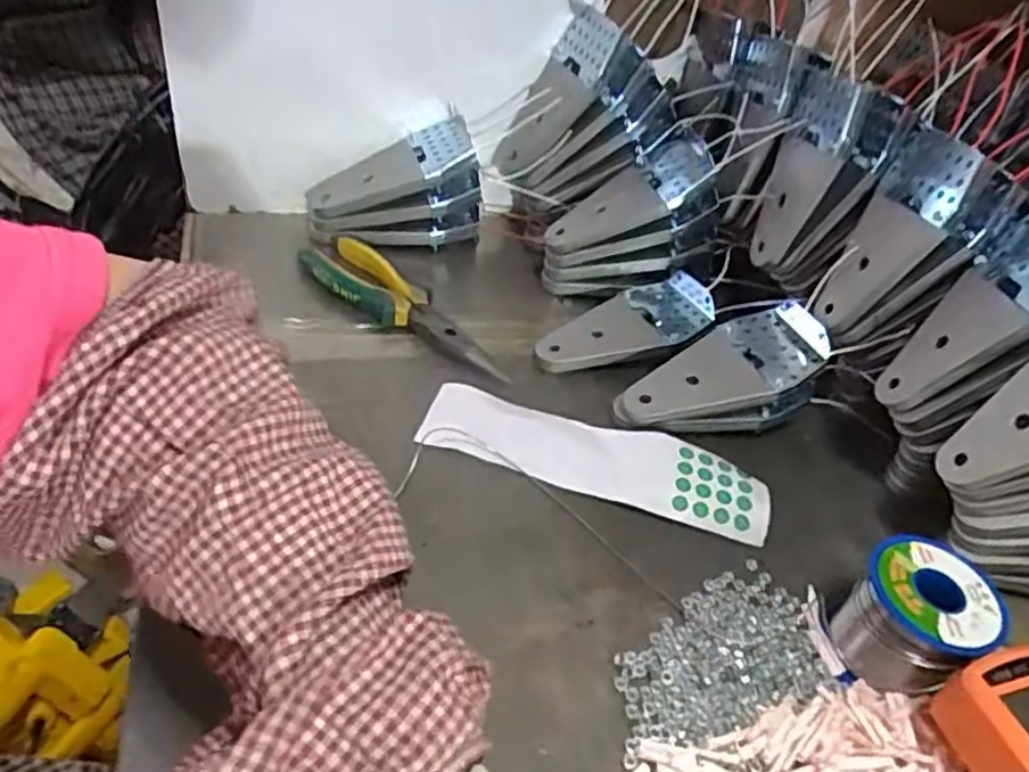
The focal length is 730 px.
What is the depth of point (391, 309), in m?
0.529
